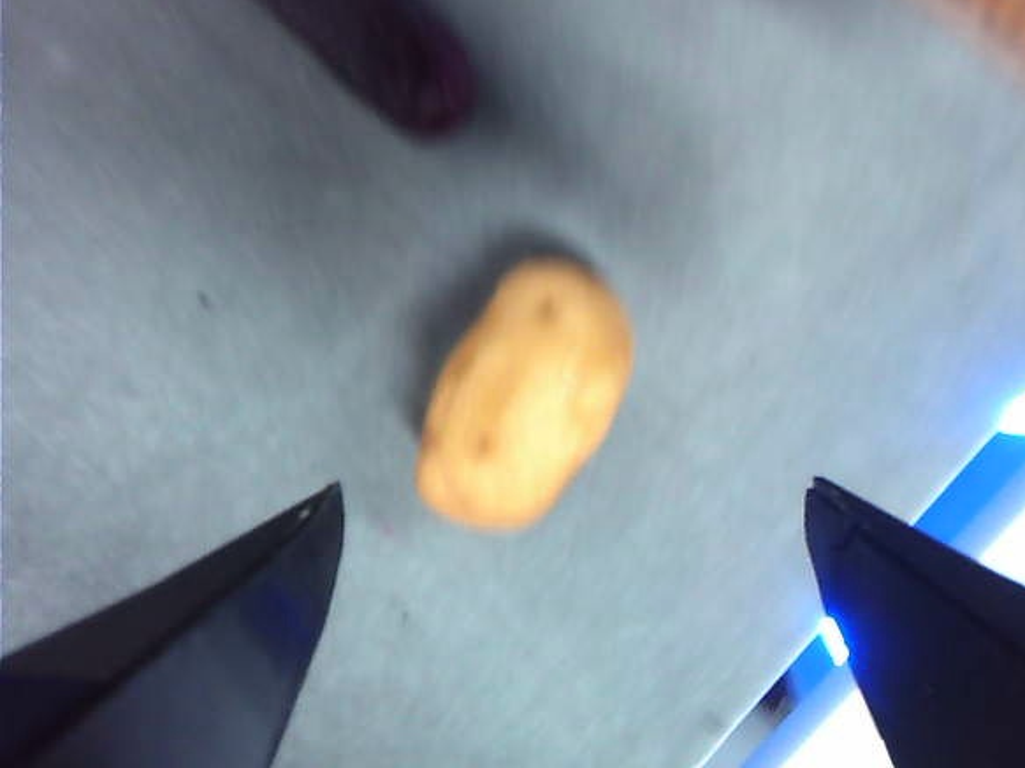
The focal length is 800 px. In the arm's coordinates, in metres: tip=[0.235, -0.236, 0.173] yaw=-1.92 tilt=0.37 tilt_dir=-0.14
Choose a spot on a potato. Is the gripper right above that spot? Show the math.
Potato: at (524, 392)
Going straight down, the gripper lands at: (607, 432)
Gap right in the image ≈ -0.025 m
Gap up in the image ≈ 0.013 m
Image right, in the arm's axes = (cos(yaw), sin(yaw)) = (cos(-1.92), sin(-1.92)) = (-0.342, -0.940)
Image up, in the arm's axes = (-sin(yaw), cos(yaw)) = (0.940, -0.342)
Move = gap right × image right + gap up × image up = -0.025 × (-0.342, -0.940) + 0.013 × (0.940, -0.342) = (0.021, 0.019) m
New position = tip + move = (0.235, -0.236) + (0.021, 0.019) = (0.256, -0.217) m
Distance to move = √(0.021² + 0.019²) = 0.028 m
Lined up (within 0.02 m)? 0.028 ≥ 0.02, so no
